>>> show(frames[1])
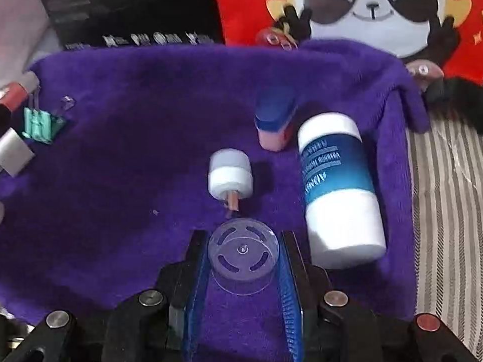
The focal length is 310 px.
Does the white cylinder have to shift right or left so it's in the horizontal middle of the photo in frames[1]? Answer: left
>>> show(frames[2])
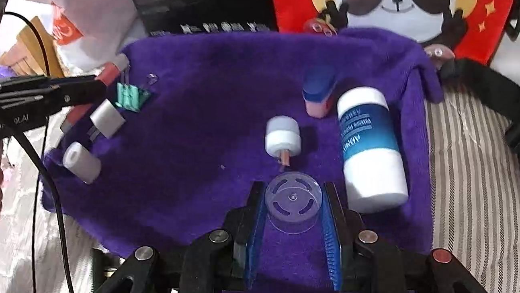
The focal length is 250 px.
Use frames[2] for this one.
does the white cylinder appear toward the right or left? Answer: right
